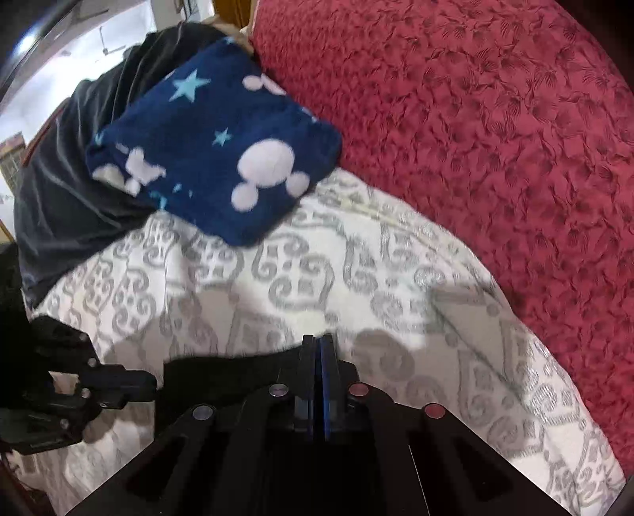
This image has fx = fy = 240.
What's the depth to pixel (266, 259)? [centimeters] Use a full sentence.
From the viewpoint of this photo, pixel (266, 259) is 24.2 centimeters away.

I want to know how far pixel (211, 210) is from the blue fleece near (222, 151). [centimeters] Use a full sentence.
A string stretched from pixel (211, 210) to the blue fleece near (222, 151) would measure 7.3 centimeters.

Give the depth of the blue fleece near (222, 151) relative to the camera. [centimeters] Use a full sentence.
Measured from the camera, the blue fleece near (222, 151) is 24.6 centimeters away.

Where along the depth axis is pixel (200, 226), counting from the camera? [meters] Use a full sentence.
Pixel (200, 226) is at a depth of 0.258 meters.

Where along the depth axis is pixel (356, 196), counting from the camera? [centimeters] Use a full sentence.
Relative to the camera, pixel (356, 196) sits at a depth of 26.1 centimeters.

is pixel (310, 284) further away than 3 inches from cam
Yes

